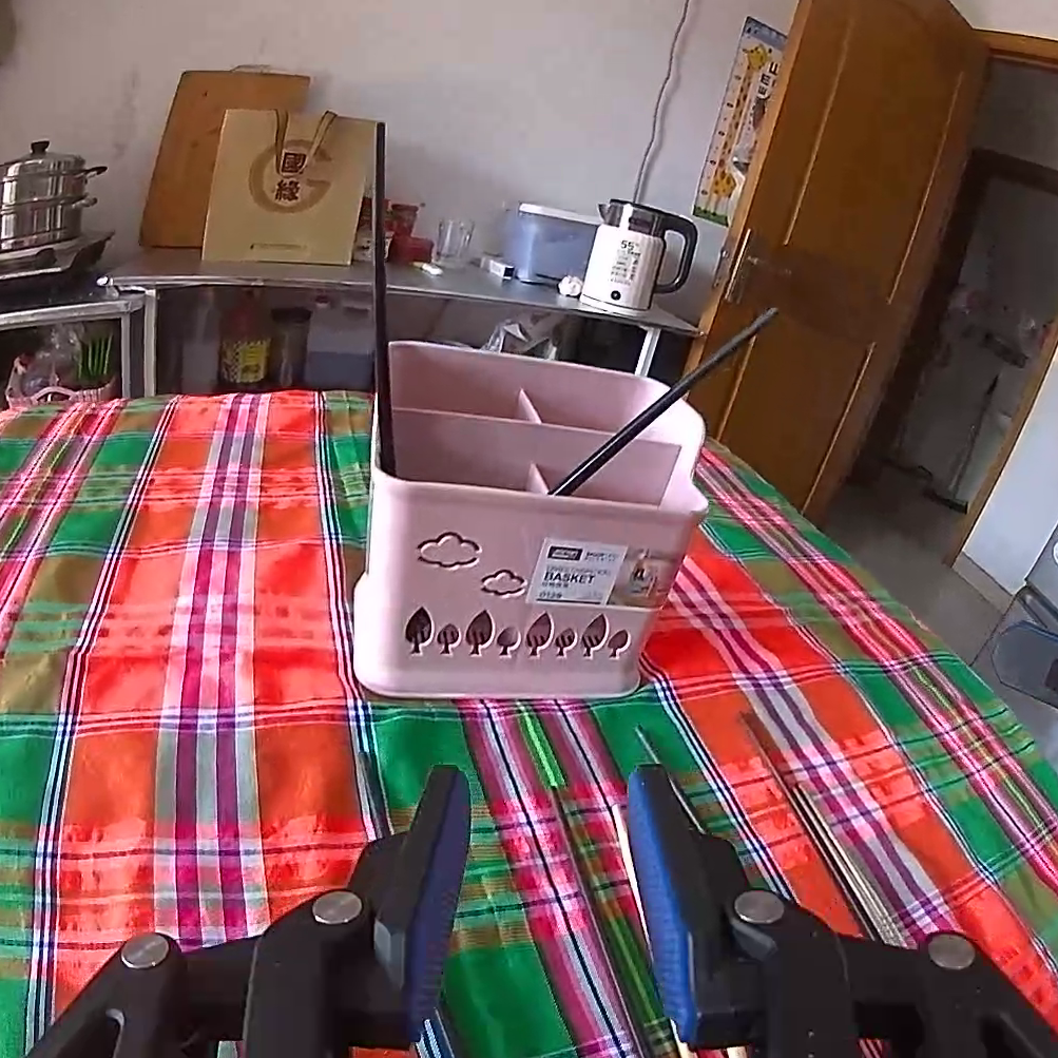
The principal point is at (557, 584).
Q1. With the camera at the origin and axes x right, y down, z forward, what are the coordinates of the kettle in millimeters?
A1. 139, -684, 1168

